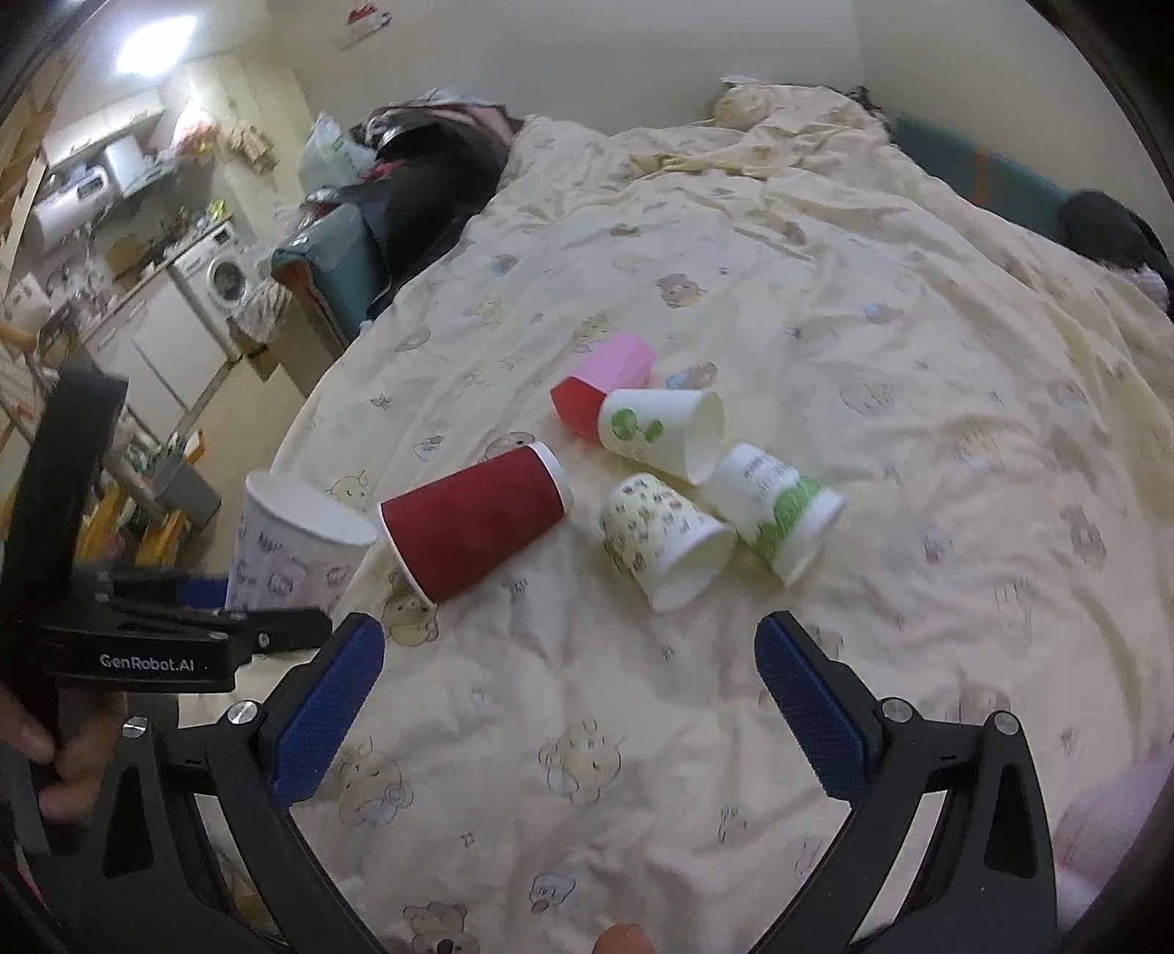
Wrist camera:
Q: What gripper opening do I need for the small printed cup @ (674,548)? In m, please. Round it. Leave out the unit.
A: 0.06
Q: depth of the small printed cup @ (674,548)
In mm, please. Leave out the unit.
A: 251
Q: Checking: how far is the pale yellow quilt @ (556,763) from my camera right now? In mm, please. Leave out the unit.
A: 231
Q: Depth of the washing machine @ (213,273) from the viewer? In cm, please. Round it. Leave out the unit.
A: 185
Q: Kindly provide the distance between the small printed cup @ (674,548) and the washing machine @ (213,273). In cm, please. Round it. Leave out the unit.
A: 303
